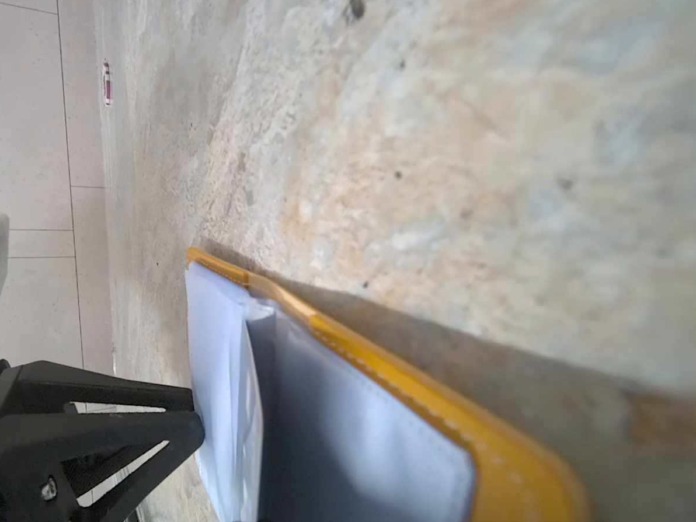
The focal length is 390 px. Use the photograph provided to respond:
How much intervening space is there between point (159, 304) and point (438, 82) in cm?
24.0

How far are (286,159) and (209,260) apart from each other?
6.6 cm

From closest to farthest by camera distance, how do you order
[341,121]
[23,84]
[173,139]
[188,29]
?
1. [341,121]
2. [188,29]
3. [173,139]
4. [23,84]

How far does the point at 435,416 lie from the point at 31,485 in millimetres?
142

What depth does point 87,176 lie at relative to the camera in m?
0.538

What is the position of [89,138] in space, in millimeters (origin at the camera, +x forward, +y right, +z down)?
(538, -387, -176)

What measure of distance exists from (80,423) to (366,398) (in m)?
0.118

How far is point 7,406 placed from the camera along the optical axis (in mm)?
128

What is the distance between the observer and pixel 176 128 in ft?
0.669

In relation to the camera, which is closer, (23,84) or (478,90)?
(478,90)

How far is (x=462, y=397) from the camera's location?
0.070 metres

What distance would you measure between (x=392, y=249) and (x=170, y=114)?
0.608 feet

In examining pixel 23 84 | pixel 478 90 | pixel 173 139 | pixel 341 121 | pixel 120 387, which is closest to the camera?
pixel 478 90

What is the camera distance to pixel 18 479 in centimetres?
10.8

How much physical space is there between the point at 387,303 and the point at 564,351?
32 mm

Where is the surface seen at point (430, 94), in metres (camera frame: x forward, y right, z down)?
(0.078, 0.013, -0.026)

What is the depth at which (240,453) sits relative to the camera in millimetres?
124

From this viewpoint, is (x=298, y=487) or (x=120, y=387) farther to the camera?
(x=120, y=387)

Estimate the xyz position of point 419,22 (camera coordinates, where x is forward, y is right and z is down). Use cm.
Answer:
(8.0, 1.1, -3.8)

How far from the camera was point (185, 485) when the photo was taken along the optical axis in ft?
0.705

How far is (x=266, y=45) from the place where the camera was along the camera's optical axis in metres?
0.124

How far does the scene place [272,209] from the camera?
0.123 meters

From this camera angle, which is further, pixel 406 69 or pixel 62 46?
pixel 62 46
